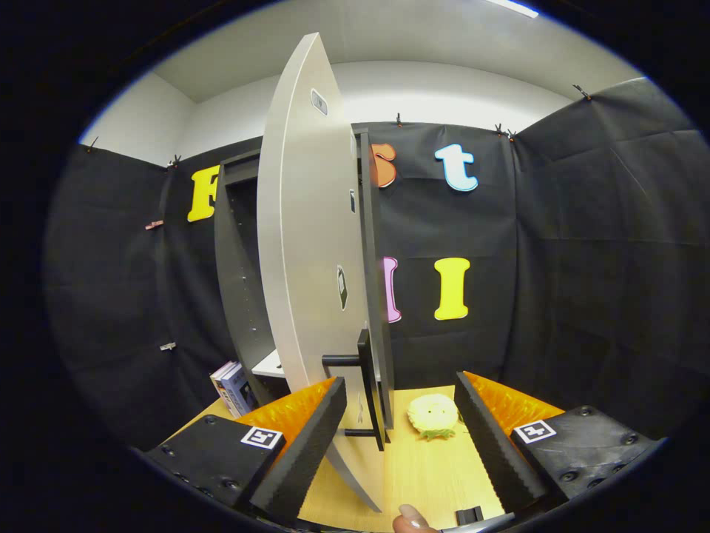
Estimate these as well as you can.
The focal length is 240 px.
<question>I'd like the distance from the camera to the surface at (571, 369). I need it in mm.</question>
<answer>It's about 543 mm away.</answer>
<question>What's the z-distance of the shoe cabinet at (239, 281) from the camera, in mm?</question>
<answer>575 mm.</answer>
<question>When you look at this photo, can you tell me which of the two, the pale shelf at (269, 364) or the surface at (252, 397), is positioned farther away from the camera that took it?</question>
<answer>The surface at (252, 397) lies farther out.</answer>
